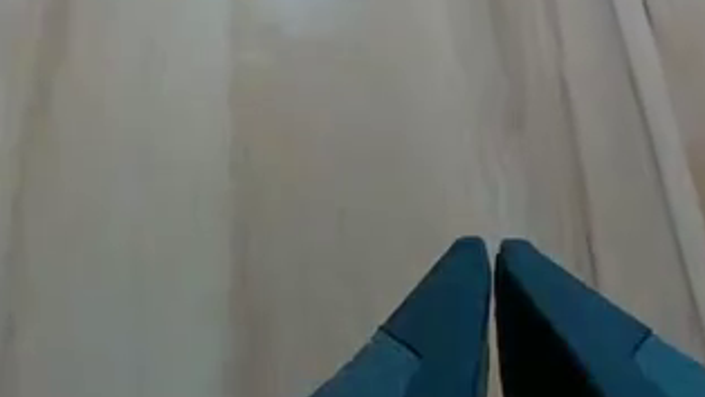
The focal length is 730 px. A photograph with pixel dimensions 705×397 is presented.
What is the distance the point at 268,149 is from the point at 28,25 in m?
0.06

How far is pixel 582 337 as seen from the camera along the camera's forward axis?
72mm

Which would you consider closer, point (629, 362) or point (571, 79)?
point (629, 362)

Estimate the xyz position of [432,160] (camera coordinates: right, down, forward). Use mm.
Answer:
(15, -7, 137)

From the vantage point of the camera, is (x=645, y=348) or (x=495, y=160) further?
(x=495, y=160)

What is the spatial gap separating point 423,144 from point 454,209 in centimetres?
1.4

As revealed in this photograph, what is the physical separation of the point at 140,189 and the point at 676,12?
11.5 cm

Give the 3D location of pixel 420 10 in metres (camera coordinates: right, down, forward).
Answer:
(0.015, -0.040, 0.151)

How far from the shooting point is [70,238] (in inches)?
5.40

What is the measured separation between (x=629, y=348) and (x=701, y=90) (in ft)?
0.30

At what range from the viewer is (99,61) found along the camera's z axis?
0.15 meters

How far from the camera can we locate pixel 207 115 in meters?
0.14

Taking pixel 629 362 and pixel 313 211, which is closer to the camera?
pixel 629 362

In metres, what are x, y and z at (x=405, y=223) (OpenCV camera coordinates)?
(0.010, 0.004, 0.133)

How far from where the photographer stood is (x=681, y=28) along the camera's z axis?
147 millimetres

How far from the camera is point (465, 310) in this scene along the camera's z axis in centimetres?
7.9

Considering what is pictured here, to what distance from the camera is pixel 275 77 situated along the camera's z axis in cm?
14.6

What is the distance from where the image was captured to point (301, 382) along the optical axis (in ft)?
0.41

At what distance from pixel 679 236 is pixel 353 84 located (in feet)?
0.23

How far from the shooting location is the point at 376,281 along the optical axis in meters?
0.13
